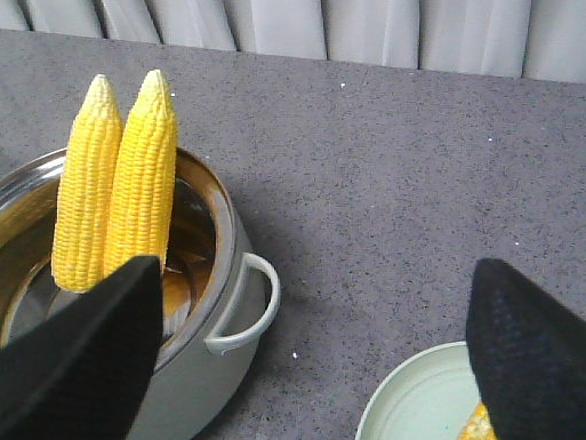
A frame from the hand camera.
If this photo were flipped left-to-right, on which side would the green plate at (x=420, y=406) appear, right or left?
=> left
To set a sponge in the opposite half of the image from the corn, should the robot put it in the left or right half?
=> right
Suppose the lens faces north horizontally: is the corn more to the east or west of the image centre?
=> west
